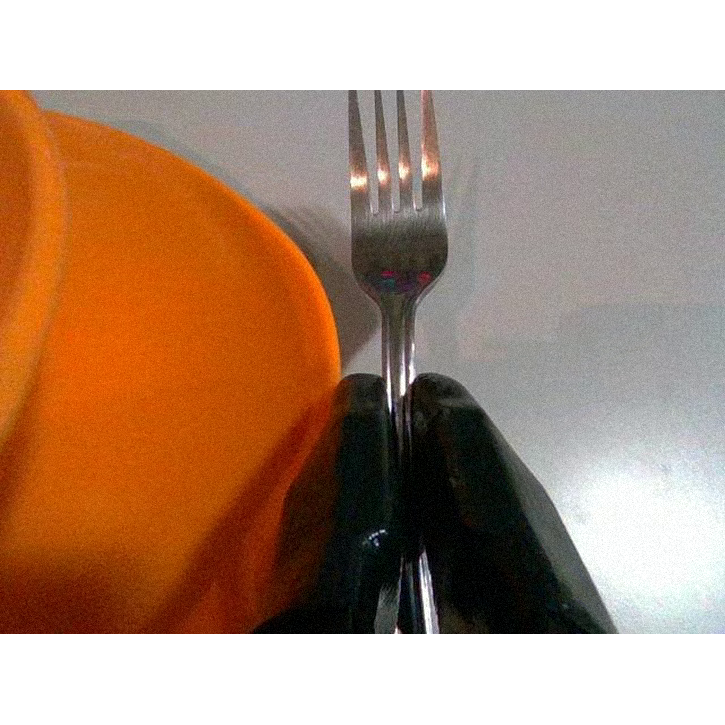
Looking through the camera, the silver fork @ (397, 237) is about 0.118 m away.
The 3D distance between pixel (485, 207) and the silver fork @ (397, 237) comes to 0.039 m.
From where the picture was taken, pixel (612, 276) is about 0.132 m away.
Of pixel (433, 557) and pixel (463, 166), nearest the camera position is pixel (433, 557).
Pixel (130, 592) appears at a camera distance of 0.093 m.
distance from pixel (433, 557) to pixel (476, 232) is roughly 0.097 m
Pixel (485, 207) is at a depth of 0.140 m.
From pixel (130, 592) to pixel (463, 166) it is 0.142 m.
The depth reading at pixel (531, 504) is 0.061 m.
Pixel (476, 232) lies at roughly 0.137 m from the camera.
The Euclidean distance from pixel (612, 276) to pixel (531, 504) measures 0.096 m.
